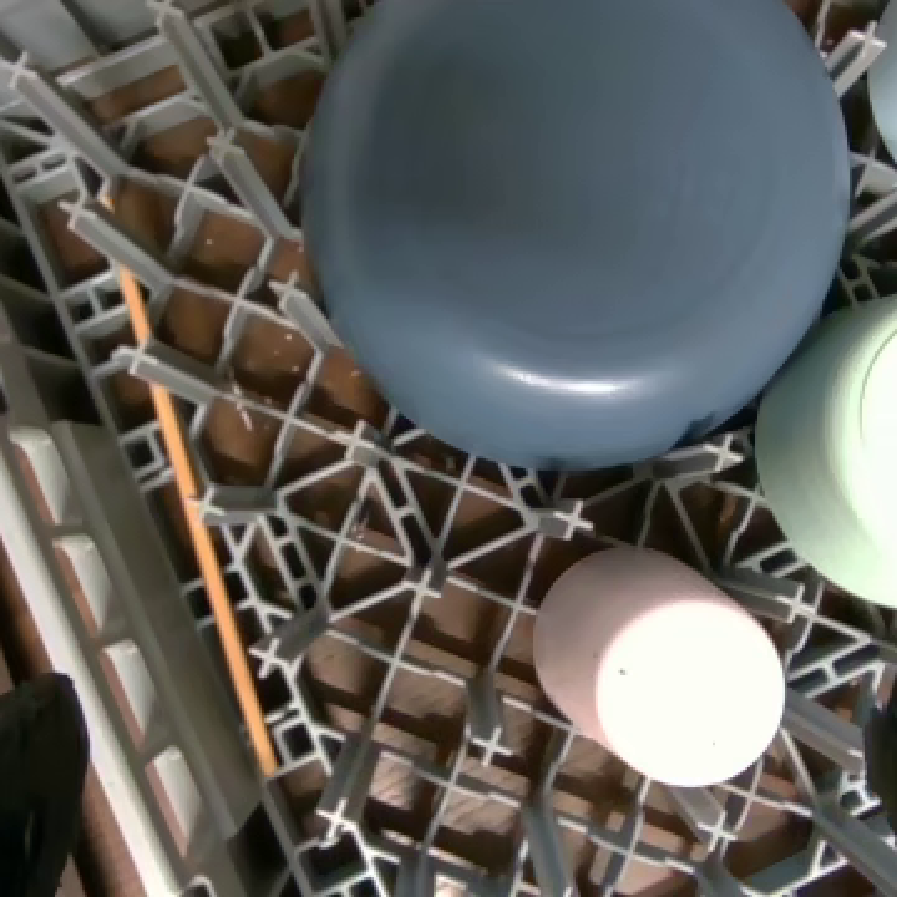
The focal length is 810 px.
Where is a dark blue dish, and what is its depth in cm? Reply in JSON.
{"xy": [576, 225], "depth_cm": 25.2}
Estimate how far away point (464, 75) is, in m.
0.255
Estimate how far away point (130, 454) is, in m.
0.335
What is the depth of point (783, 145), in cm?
25.4
